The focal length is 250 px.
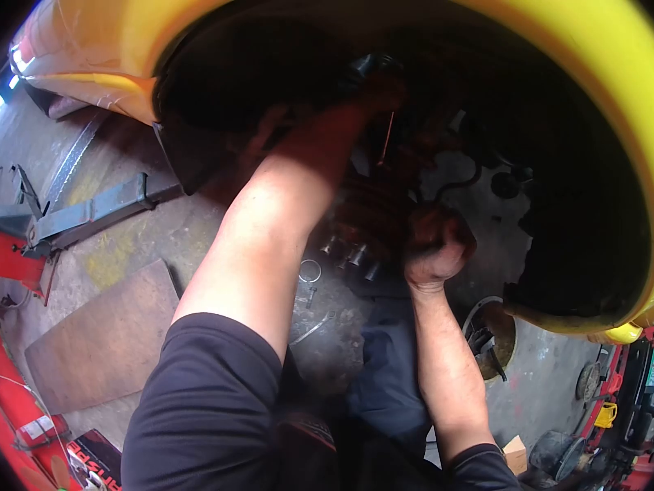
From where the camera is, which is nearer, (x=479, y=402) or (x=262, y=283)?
(x=262, y=283)

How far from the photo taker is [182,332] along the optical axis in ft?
0.453

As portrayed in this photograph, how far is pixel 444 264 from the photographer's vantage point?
23.0cm

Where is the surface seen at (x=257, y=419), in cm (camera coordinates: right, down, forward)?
(-4.5, 10.7, 12.5)

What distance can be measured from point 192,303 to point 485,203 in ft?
3.824

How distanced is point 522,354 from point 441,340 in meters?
1.139

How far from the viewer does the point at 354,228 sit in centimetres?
44.5

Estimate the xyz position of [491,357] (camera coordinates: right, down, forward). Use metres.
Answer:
(0.680, 0.462, 0.806)

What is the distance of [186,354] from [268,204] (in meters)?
0.127

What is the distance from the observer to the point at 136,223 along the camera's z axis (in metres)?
0.735

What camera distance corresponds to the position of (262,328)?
0.153 m

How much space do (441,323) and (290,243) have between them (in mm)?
206

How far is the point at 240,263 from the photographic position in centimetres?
17.1

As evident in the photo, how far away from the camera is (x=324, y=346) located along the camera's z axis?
2.545 ft

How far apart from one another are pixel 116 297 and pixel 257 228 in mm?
812

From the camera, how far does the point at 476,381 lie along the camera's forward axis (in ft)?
0.862

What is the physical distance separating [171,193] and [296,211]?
2.685 ft

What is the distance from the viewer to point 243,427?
0.117m

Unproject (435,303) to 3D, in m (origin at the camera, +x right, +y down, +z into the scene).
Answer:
(0.131, 0.070, 0.279)

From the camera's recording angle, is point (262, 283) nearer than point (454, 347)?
Yes

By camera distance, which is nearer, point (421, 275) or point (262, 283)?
point (262, 283)
